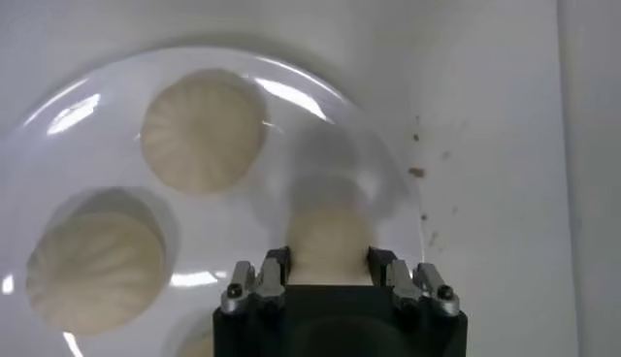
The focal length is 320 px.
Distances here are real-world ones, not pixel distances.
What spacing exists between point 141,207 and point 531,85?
0.362 m

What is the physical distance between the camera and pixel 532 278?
31.1cm

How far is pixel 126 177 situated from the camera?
0.234 metres

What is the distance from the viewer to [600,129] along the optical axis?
0.299m

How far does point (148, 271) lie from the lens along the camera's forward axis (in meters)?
0.242

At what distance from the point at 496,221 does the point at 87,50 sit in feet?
1.241

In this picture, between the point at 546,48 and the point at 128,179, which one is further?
the point at 546,48

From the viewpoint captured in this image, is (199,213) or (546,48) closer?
(199,213)

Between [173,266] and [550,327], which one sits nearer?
[173,266]

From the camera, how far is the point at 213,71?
236mm

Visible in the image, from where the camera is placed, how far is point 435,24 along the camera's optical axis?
0.287m

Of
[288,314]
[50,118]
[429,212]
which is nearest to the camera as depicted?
[288,314]

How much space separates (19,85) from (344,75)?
0.807 feet

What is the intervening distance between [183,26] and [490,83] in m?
0.276

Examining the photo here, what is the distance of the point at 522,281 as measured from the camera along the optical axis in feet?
1.013

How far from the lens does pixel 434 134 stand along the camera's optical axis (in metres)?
0.288

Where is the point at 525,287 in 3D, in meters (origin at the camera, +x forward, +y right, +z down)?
(0.310, 0.208, 0.101)

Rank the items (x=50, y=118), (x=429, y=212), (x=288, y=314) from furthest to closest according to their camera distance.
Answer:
(x=429, y=212), (x=50, y=118), (x=288, y=314)

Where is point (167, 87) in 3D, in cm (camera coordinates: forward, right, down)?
(23.0, -10.5, -7.0)

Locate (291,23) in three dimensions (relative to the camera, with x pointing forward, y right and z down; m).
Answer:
(0.271, -0.018, -0.136)

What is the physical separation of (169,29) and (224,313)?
22.7cm

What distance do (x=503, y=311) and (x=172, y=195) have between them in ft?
1.050

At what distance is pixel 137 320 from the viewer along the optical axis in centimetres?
24.0
